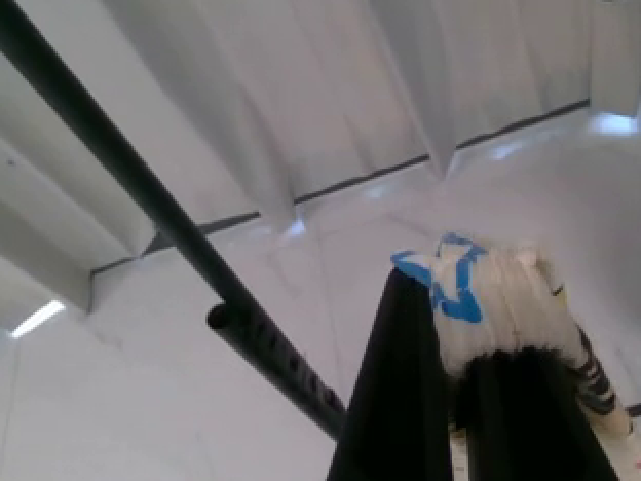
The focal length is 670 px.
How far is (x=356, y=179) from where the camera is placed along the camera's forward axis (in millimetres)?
1599

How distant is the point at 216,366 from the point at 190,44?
2.146 ft

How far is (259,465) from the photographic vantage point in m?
1.285

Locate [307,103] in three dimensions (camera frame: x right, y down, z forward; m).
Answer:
(-0.021, -0.278, 1.404)

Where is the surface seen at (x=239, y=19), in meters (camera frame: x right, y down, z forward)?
(-0.137, -0.386, 1.224)

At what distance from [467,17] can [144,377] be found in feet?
3.321

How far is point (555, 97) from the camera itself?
147.3 centimetres

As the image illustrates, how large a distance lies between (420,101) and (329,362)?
560 millimetres

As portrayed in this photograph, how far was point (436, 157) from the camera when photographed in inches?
57.84

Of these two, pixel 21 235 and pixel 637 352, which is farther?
pixel 21 235

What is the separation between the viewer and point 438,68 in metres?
1.351

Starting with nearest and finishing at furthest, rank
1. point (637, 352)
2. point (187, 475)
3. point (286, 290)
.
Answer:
1. point (637, 352)
2. point (187, 475)
3. point (286, 290)

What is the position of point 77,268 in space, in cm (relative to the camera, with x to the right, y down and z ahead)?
(-58.0, 7.1, 167.7)

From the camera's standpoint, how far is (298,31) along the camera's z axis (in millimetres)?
1254

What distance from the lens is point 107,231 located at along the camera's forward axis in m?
1.615

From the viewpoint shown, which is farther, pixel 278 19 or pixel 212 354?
pixel 212 354

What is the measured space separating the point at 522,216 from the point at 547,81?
30.6 cm

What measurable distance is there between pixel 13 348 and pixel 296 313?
0.743 metres

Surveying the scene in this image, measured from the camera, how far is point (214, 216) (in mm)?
1652

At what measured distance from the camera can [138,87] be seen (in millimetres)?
1295

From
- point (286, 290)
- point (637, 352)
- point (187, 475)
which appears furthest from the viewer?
point (286, 290)

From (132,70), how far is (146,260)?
561 mm

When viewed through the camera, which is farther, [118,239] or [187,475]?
[118,239]
